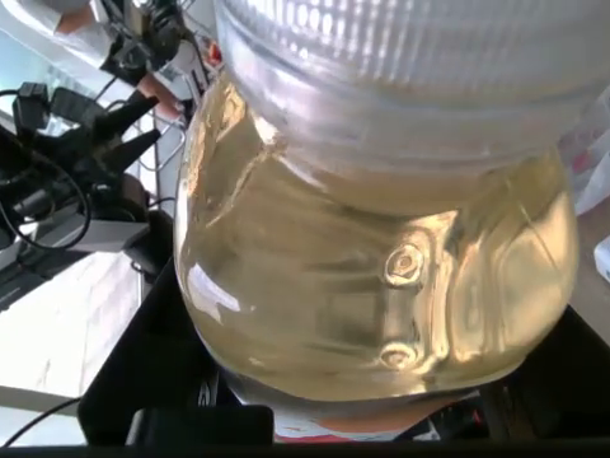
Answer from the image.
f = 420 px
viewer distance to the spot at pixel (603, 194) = 39.6 cm
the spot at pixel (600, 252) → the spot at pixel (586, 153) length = 14.4 cm
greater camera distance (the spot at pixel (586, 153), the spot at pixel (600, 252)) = the spot at pixel (586, 153)
